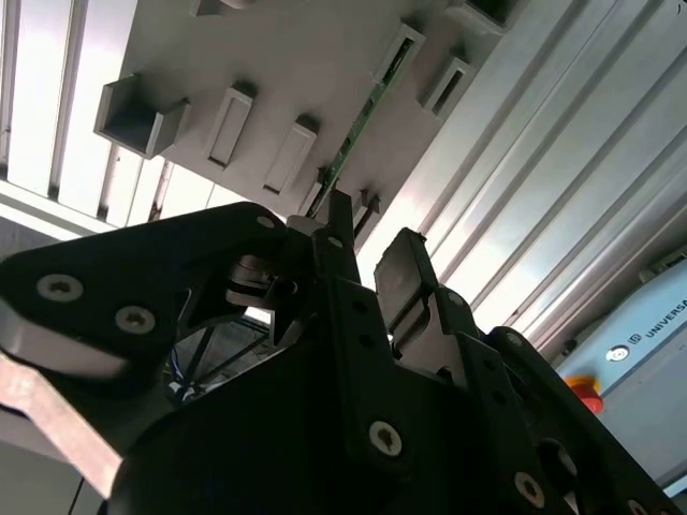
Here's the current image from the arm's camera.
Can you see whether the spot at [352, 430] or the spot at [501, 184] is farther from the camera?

The spot at [501, 184].

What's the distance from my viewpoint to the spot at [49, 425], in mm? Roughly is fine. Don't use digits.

Sixty-seven millimetres.

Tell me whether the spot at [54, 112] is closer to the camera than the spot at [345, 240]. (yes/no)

No.

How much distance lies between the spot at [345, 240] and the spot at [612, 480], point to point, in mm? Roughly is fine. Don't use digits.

Eighty-three millimetres.

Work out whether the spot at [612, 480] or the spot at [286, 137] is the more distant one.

The spot at [286, 137].

